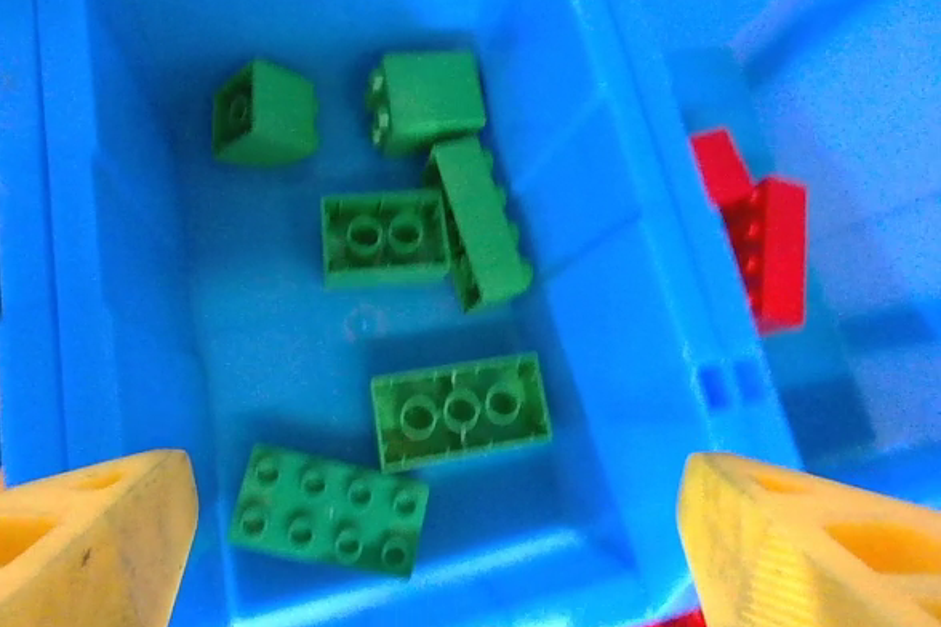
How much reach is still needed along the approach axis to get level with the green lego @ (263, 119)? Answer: 16.5 centimeters
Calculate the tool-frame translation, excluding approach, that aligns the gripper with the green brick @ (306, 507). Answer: Left: 4.4 centimeters; down: 10.8 centimeters
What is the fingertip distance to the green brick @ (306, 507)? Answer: 13.7 centimeters
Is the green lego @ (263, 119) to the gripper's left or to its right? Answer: Left
